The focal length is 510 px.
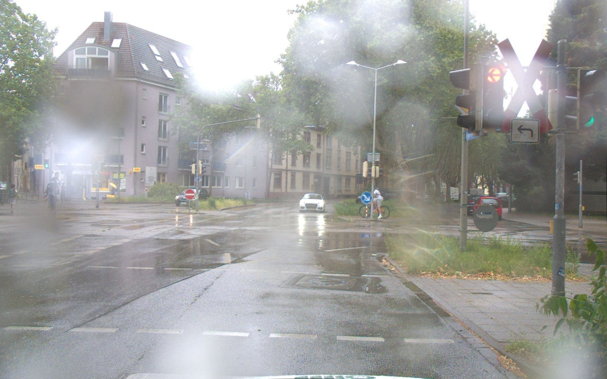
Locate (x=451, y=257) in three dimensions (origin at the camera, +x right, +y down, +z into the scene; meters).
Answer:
(2.77, 1.32, 9.88)

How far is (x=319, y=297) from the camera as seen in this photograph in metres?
27.2

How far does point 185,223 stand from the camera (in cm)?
2974

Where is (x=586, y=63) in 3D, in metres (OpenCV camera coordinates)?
(3.67, -1.56, 6.74)

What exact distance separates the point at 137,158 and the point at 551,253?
48.6 meters

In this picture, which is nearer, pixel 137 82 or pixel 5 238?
pixel 5 238

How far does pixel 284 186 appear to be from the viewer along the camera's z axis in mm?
76634

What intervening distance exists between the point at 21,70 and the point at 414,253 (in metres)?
35.2

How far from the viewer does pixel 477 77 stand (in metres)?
7.19

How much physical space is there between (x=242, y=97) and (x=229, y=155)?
34.1 ft

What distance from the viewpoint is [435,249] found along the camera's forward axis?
10.8 m

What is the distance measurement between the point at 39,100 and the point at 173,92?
19.5 m

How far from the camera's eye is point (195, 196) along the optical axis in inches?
1162

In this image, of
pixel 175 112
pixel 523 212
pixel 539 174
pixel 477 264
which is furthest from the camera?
pixel 175 112

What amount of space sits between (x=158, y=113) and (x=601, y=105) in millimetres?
52878

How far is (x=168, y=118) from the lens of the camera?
56719mm

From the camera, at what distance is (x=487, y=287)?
26.5 feet

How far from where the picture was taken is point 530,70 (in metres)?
7.04

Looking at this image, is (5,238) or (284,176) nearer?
(5,238)

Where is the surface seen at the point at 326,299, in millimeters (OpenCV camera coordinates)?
(955, 5769, 27253)

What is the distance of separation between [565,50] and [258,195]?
215 feet

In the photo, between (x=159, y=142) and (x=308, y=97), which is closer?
(x=308, y=97)

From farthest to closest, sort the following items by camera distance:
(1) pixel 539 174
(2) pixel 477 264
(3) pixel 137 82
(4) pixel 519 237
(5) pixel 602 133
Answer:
(3) pixel 137 82, (1) pixel 539 174, (4) pixel 519 237, (2) pixel 477 264, (5) pixel 602 133
